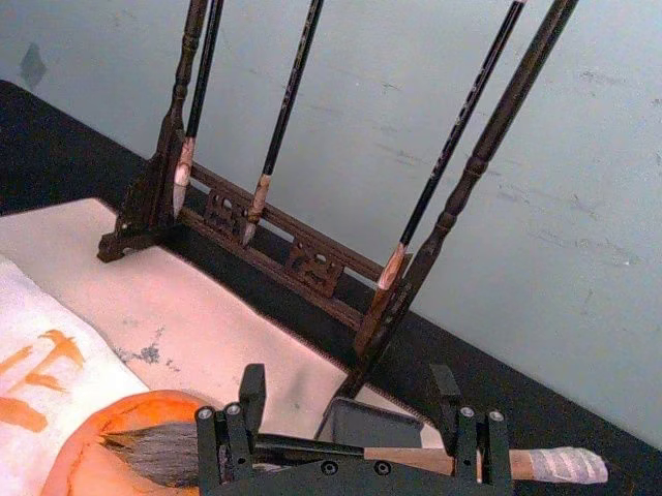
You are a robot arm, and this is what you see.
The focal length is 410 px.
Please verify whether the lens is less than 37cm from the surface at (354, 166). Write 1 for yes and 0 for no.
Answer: 0
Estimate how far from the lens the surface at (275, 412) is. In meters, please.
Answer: 0.296m.
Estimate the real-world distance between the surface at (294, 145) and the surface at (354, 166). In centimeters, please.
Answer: 8.3cm.
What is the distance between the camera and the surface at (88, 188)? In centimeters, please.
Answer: 48.8cm.
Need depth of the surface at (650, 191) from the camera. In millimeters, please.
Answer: 355mm.
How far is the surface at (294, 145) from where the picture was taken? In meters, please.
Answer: 0.501m.
